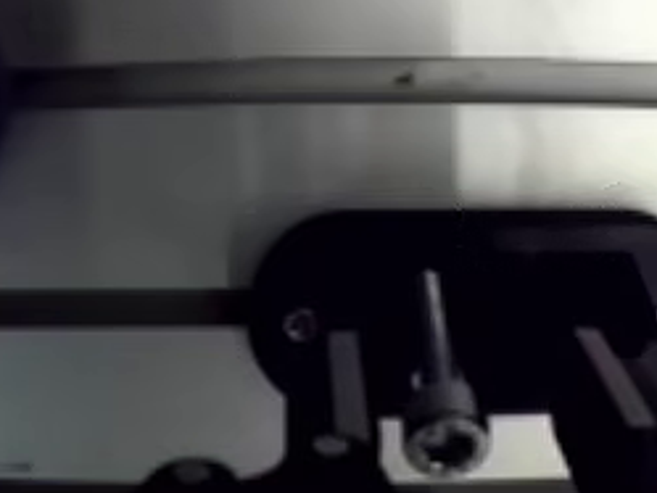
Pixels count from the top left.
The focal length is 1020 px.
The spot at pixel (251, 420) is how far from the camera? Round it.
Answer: The spot at pixel (251, 420) sits about 23 cm away.
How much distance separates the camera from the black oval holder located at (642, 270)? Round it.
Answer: Depth: 21 cm.
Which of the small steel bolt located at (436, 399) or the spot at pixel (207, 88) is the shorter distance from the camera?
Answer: The small steel bolt located at (436, 399) is the nearer one.
